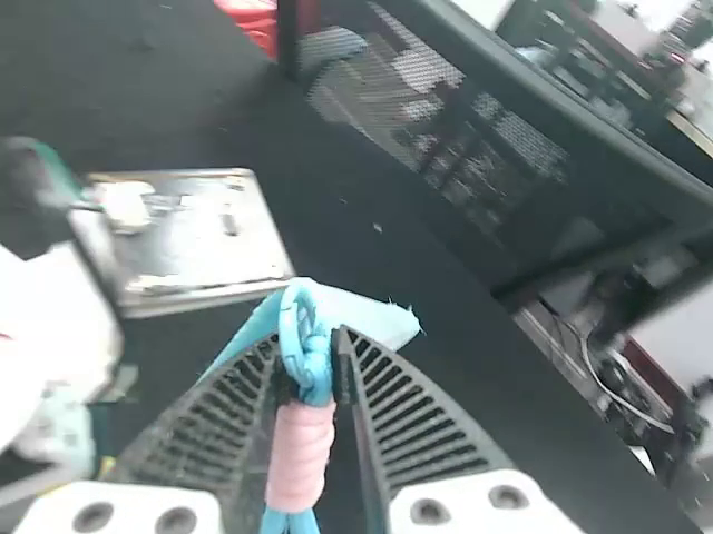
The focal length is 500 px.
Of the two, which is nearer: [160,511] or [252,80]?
[160,511]

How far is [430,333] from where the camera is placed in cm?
44.5

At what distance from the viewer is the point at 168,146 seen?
46.6 centimetres

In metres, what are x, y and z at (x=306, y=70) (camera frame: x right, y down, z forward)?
(-0.052, -0.234, 0.613)

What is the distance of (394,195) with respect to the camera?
0.55 m

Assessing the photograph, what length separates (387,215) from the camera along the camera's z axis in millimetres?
522

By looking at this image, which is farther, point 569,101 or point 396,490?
point 569,101

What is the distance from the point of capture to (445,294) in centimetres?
48.3

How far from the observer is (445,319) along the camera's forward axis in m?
0.46

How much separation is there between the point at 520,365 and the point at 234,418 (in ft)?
1.35

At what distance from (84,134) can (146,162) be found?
57mm

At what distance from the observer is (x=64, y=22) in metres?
0.52

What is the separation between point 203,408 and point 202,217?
0.35 meters

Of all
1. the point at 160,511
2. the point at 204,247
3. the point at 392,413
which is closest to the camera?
the point at 160,511

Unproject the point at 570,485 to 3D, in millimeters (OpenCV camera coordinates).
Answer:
(176, 178, 405)

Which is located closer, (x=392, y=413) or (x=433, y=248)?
(x=392, y=413)

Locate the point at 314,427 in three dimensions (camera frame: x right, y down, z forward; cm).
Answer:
(-0.9, 4.2, 12.9)

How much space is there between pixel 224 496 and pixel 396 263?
1.351 ft

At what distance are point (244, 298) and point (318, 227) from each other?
0.370 feet

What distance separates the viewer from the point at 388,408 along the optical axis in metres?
0.10

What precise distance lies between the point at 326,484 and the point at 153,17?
0.54 m

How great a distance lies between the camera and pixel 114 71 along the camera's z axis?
1.647 ft

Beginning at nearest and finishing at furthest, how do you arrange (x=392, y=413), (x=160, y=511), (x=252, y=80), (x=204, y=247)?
(x=160, y=511) < (x=392, y=413) < (x=204, y=247) < (x=252, y=80)
